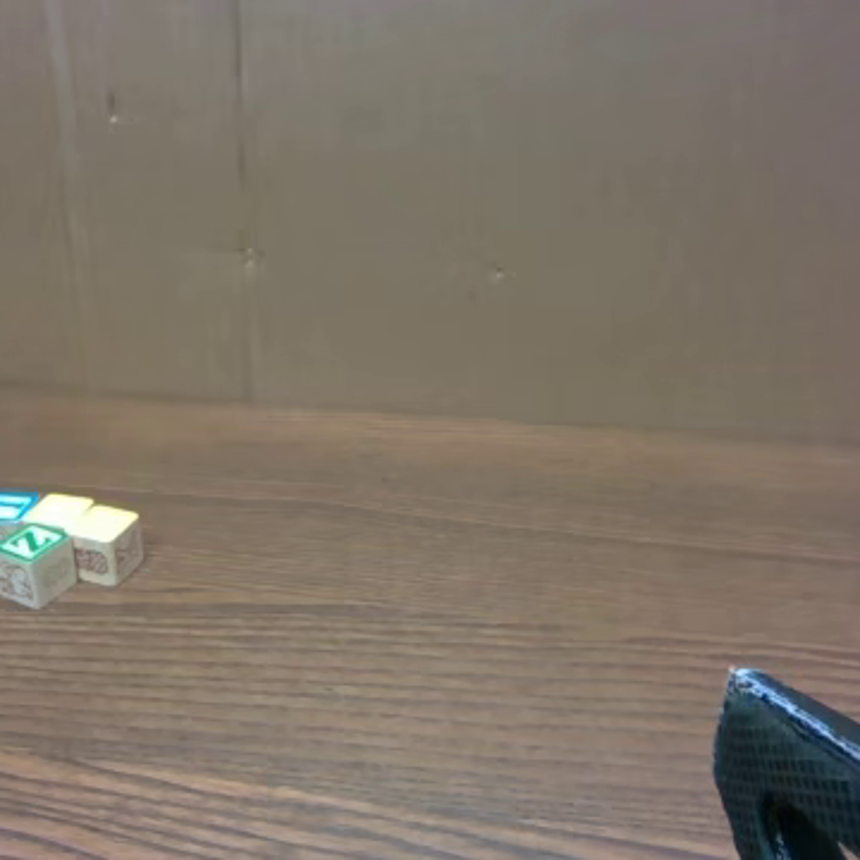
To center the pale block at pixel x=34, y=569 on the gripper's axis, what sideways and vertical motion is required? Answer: left: 157 millimetres; down: 160 millimetres
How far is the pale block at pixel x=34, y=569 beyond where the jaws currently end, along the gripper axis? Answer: about 257 millimetres
